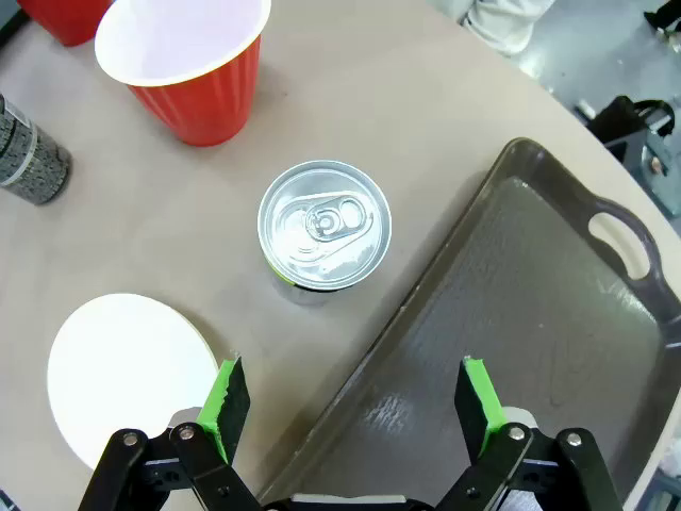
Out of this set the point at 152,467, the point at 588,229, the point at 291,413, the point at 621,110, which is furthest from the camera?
the point at 621,110

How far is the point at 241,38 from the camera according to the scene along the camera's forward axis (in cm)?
16.7

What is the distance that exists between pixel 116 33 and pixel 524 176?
0.993 feet

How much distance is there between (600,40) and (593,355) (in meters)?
1.866

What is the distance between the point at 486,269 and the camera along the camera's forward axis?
10.54 inches

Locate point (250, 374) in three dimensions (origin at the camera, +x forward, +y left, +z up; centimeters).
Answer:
(23.7, 6.1, -7.1)

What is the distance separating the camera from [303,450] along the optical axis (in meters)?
0.214

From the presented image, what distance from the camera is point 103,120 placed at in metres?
0.249

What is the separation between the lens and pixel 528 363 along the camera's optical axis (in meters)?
0.260

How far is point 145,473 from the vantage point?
3.17 inches

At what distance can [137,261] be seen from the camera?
238 millimetres

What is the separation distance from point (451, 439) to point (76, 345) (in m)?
0.249

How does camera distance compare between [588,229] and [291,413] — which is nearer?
[291,413]

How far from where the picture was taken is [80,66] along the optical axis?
252mm

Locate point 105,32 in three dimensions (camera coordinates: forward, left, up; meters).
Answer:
(0.150, 0.127, 0.123)

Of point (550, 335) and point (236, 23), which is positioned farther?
point (550, 335)

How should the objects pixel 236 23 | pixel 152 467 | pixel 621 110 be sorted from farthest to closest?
pixel 621 110 > pixel 236 23 > pixel 152 467

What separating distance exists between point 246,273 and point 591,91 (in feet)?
5.378

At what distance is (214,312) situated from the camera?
0.240 m

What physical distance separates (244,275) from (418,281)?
112 mm

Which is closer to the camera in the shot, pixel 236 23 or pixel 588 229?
pixel 236 23

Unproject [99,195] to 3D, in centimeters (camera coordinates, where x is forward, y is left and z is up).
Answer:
(24.0, 18.1, 5.0)

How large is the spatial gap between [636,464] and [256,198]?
0.399 meters
